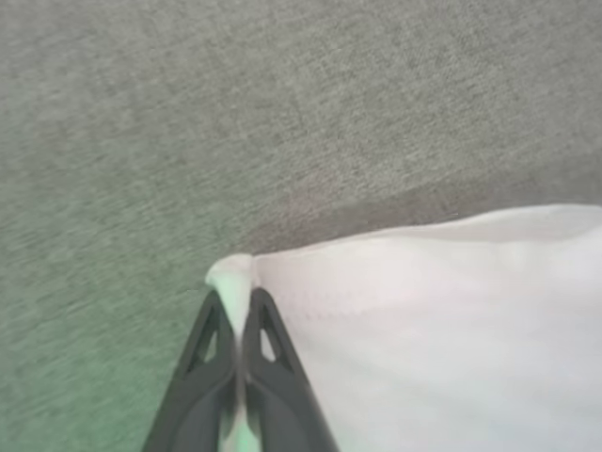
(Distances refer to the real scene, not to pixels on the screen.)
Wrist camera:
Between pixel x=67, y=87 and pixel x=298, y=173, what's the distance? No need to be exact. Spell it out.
seventy-two millimetres
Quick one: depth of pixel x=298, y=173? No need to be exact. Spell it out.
one hundred thirty-four millimetres
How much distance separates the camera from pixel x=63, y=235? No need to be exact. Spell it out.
one hundred twenty-four millimetres
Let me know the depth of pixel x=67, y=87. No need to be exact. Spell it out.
one hundred twenty-eight millimetres
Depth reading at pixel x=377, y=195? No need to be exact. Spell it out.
one hundred thirty-six millimetres
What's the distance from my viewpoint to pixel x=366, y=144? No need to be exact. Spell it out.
one hundred thirty-seven millimetres
